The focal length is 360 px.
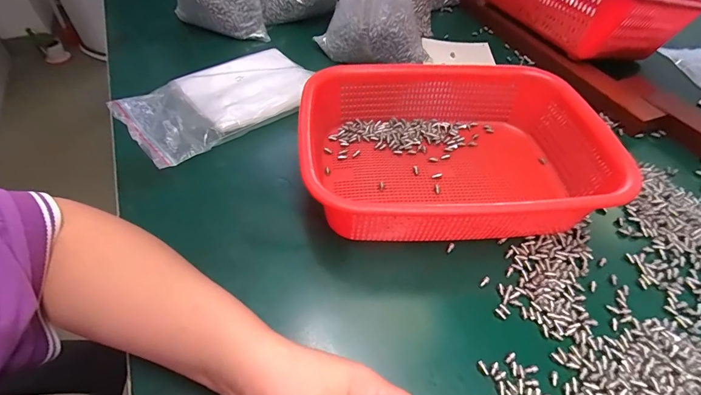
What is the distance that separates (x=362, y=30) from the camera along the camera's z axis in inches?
17.77

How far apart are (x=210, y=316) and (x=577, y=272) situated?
0.989 ft

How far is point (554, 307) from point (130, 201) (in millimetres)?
397

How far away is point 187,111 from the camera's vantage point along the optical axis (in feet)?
1.41

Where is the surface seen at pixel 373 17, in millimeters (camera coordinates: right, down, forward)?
(29, -224, 447)

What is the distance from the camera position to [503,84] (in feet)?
1.33

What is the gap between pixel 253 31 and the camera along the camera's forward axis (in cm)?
57.0

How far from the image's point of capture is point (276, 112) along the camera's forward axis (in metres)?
0.43

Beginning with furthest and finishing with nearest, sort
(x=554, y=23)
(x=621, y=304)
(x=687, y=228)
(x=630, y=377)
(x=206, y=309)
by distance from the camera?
1. (x=554, y=23)
2. (x=687, y=228)
3. (x=621, y=304)
4. (x=630, y=377)
5. (x=206, y=309)

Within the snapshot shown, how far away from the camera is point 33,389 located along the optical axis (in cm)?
36.3

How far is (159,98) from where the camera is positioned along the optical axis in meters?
0.45

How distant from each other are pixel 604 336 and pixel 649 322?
0.04 m

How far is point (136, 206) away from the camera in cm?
34.9

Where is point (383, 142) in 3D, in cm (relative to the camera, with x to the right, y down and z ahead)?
(3.8, -6.2, 40.6)

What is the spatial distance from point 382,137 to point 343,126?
47 mm

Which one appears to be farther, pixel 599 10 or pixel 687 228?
pixel 599 10

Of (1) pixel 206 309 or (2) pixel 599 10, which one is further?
(2) pixel 599 10

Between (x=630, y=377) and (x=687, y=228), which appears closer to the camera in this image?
(x=630, y=377)

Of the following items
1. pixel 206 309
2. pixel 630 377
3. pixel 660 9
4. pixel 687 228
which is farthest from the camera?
pixel 660 9

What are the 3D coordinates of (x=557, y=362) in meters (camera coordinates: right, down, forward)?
(0.154, 0.122, 0.266)

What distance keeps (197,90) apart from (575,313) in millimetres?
470

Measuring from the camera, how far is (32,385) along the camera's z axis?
1.189ft

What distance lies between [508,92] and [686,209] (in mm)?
209
